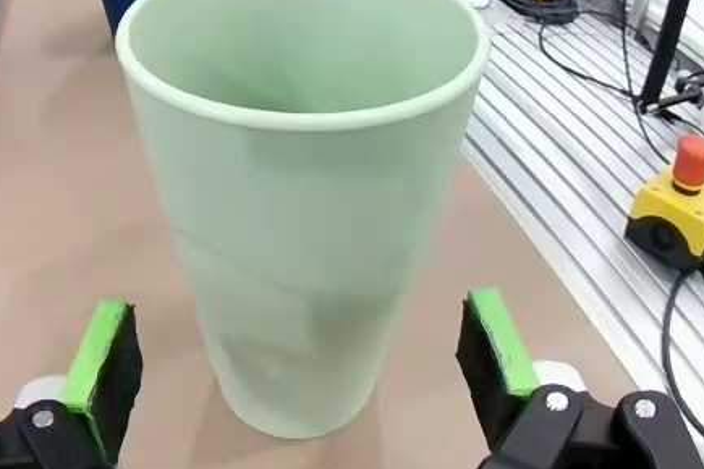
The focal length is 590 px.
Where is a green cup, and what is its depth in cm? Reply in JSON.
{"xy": [305, 83], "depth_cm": 18.3}
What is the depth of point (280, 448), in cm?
20.7
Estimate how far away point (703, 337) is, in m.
0.38
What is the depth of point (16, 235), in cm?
28.9
